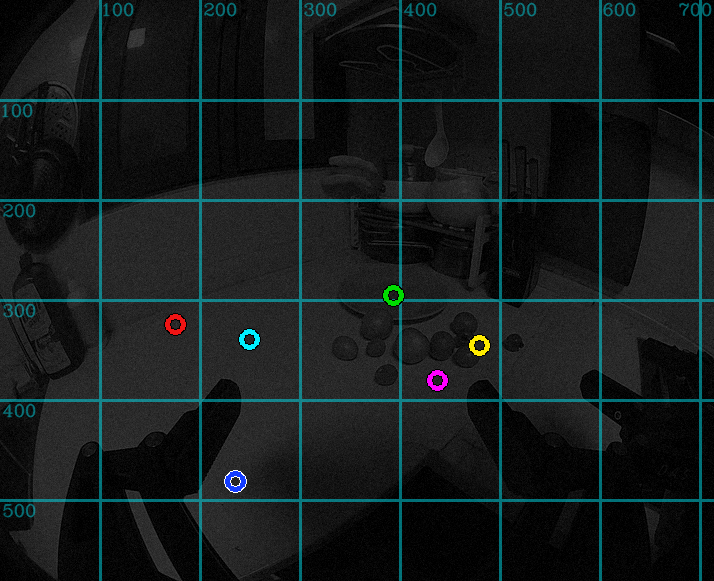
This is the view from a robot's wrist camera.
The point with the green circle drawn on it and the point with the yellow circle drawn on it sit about 212 mm from each other.
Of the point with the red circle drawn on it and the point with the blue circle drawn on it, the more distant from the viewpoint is the point with the red circle drawn on it.
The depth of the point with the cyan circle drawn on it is 435 mm.
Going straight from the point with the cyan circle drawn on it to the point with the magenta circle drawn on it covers 303 mm.
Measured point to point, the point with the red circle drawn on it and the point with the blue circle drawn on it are 378 mm apart.
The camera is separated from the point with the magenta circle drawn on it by 351 mm.
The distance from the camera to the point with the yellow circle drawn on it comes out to 413 mm.
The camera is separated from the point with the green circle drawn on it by 564 mm.
